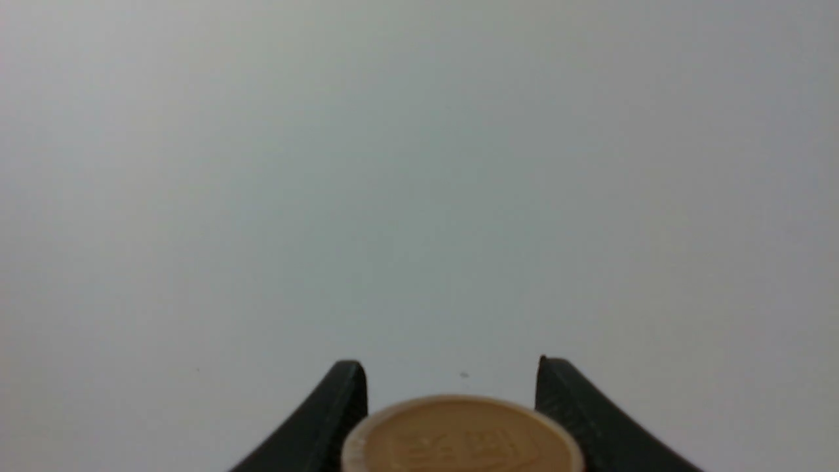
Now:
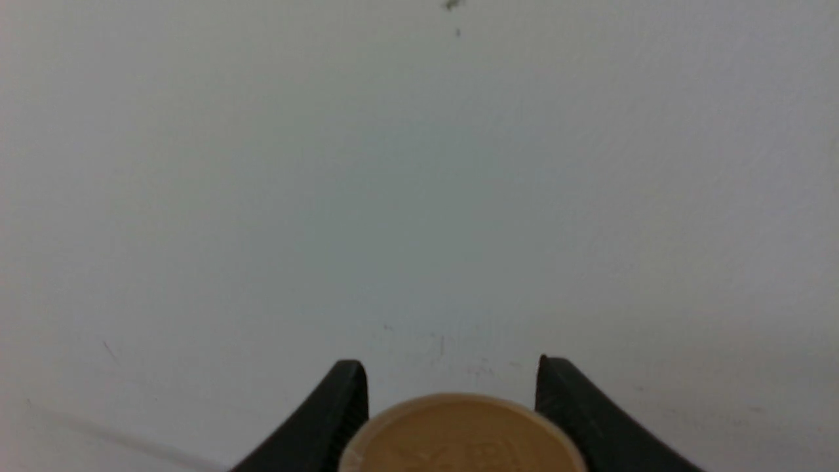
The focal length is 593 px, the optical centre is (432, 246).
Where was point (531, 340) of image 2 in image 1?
out of view
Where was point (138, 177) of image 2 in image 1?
hidden
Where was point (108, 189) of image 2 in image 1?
hidden
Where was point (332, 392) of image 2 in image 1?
on the gripper
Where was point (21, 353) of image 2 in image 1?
out of view
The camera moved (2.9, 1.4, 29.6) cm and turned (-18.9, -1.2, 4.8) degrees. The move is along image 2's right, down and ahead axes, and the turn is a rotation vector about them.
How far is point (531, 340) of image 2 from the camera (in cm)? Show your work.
Match in image 1: out of view, so can't triangulate
Depth: about 21.7 cm
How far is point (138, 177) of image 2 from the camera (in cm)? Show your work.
Match in image 1: hidden, so can't triangulate
Depth: about 25.2 cm
